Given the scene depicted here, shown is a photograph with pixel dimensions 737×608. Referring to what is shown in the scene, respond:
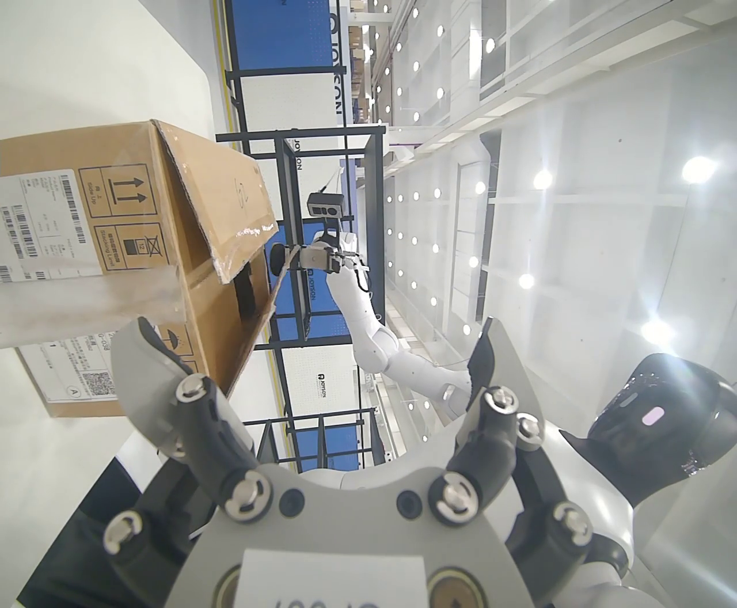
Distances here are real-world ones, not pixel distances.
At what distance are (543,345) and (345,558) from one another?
5649 millimetres

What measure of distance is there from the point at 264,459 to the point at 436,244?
18.684 ft

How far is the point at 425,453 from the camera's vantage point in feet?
1.683

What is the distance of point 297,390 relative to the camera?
11.582 feet

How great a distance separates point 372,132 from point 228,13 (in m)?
2.910

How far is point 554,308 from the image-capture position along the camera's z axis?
4.370 meters

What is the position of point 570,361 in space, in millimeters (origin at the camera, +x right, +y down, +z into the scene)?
(3474, 829, 4248)

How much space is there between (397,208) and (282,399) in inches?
215.76

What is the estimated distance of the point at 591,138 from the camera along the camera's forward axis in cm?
355.6

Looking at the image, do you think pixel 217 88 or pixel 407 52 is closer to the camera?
pixel 217 88

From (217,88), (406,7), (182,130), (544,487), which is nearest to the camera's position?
(544,487)

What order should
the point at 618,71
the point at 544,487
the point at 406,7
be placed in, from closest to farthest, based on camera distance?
the point at 544,487
the point at 618,71
the point at 406,7

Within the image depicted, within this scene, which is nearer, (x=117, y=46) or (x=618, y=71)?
(x=117, y=46)

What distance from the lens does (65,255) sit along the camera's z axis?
0.191 meters

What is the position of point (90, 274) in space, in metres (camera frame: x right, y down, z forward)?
(-0.197, -0.026, 0.197)

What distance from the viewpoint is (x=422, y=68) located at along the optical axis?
5.198m

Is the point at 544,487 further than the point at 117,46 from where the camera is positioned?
No

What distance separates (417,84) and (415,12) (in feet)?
3.941

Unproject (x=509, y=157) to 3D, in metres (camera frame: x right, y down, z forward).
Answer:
(2.665, -2.559, 4.516)

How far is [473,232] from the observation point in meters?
5.342

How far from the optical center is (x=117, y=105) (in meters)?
0.341

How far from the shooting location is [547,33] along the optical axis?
3223 mm

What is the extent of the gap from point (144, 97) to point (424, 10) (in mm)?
6971
